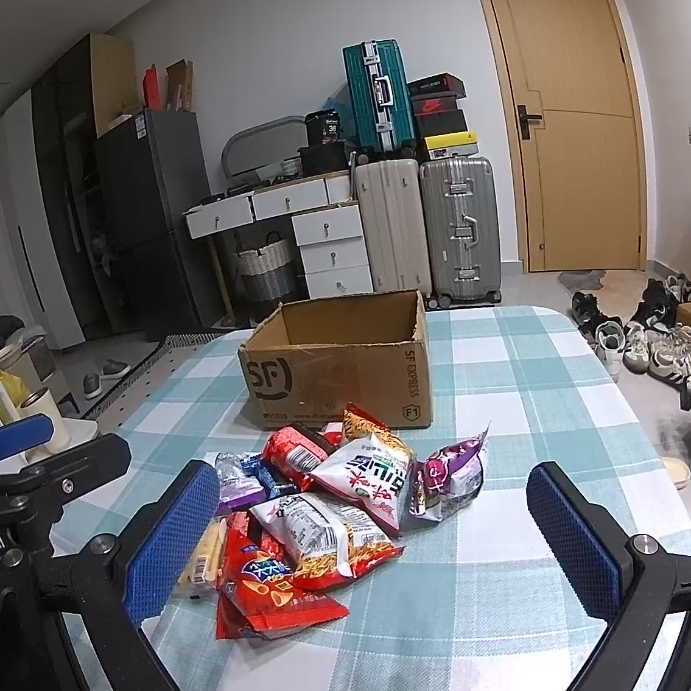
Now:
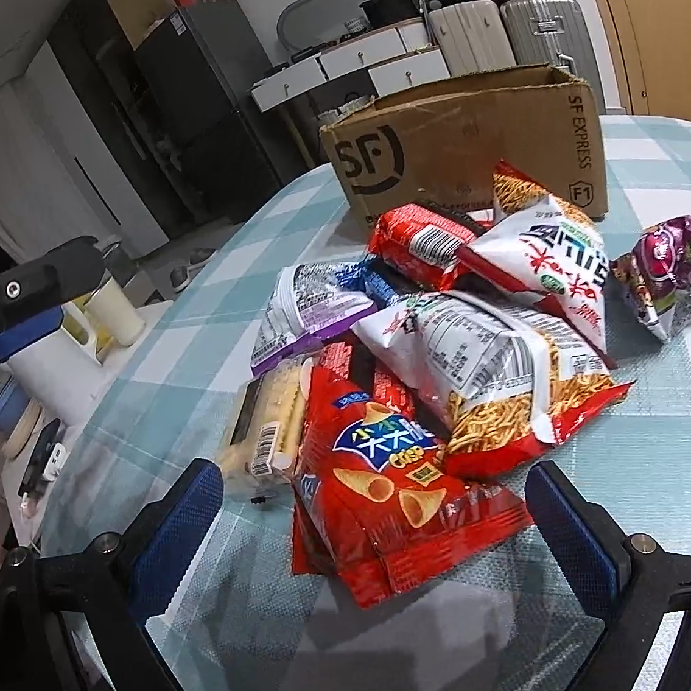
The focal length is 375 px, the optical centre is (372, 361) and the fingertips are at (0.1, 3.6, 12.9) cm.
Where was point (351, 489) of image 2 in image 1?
[250, 588]
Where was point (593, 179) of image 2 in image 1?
[421, 402]
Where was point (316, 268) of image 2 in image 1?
[228, 456]
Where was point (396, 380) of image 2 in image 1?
[273, 538]
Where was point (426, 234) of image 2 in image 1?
[296, 452]
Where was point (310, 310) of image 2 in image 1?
[225, 488]
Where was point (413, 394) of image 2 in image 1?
[282, 547]
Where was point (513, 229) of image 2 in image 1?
[346, 455]
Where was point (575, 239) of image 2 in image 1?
[381, 464]
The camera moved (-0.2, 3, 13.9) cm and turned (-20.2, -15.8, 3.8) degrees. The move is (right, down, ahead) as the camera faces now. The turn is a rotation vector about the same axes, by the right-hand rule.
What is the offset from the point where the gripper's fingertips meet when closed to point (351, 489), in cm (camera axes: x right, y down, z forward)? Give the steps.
Same point in image 1: (250, 588)
Lens distortion: too large to triangulate
Estimated depth ≈ 9.3 cm
Right of the camera = (x - centre x) × depth / focal length = (351 - 372) × 9.3 / 375 = -0.5 cm
Down from the camera = (y - centre y) × depth / focal length = (489 - 361) × 9.3 / 375 = 3.2 cm
From the fingertips = (right, down, depth) - fingertips = (-0.5, 3.2, 9.3) - (0.1, 3.6, 12.9) = (-0.6, -0.4, -3.6) cm
Between the fingers? maybe
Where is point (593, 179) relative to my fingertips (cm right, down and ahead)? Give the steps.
Same point in image 1: (421, 402)
Lens distortion: too large to triangulate
Estimated depth ≈ 19.8 cm
Right of the camera ≈ 14.9 cm
Down from the camera ≈ -12.3 cm
From the fingertips = (right, down, depth) - fingertips = (14.9, -12.3, 19.8) - (0.1, 3.6, 12.9) = (14.8, -15.9, 6.9) cm
Between the fingers? no
